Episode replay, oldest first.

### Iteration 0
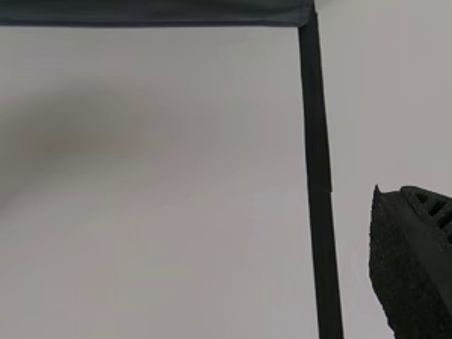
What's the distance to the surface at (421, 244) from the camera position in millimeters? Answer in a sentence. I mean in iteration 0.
The camera sees the surface at (421, 244) at a depth of 95 mm.

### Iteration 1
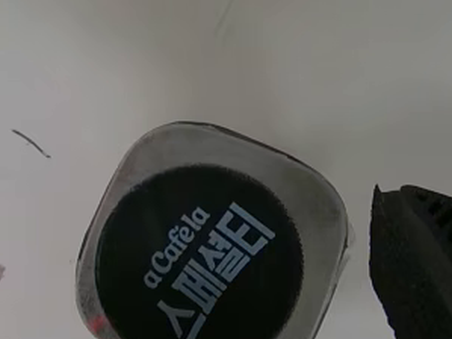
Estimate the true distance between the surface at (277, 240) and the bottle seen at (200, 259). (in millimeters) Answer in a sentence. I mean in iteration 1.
Measured in 3D, the distance from the surface at (277, 240) to the bottle seen at (200, 259) is 15 mm.
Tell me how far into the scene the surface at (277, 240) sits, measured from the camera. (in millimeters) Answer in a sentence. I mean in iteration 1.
The camera is separated from the surface at (277, 240) by 109 mm.
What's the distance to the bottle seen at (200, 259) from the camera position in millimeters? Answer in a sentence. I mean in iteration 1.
The picture puts the bottle seen at (200, 259) at a depth of 108 mm.
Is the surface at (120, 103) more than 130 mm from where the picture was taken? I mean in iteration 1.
yes
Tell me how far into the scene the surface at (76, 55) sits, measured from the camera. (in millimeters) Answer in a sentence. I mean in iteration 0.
From the lens, the surface at (76, 55) is about 514 mm away.
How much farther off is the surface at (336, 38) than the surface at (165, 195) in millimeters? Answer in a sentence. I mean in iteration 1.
How much farther the surface at (336, 38) is than the surface at (165, 195) from the camera: 171 mm.
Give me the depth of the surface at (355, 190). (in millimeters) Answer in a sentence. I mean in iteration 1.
The distance from the camera to the surface at (355, 190) comes out to 273 mm.
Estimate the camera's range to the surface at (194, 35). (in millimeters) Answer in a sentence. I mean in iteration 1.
By my estimate, the surface at (194, 35) is 282 mm from the camera.
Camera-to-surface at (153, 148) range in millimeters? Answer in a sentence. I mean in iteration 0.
The surface at (153, 148) lies at roughly 479 mm from the camera.
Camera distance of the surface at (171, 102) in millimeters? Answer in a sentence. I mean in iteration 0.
The surface at (171, 102) is at a depth of 499 mm.
